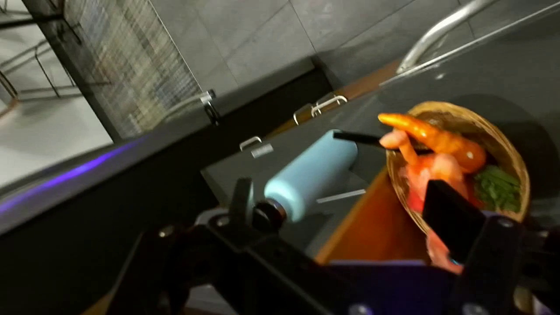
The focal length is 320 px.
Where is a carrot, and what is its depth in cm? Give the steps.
Location: (446, 142)
Edge pixels: (397, 113), (483, 165)
Apparent size = √((483 - 397)² + (165 - 113)²) = 100 px
Real size ≈ 12.5 cm
Depth = focal length × real size / apparent size = 320 × 12.5 / 100 = 40.0 cm
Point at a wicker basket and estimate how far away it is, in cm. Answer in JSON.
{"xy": [448, 116], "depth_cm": 41.4}
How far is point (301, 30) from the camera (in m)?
1.540
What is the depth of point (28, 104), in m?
2.999
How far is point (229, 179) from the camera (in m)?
0.917
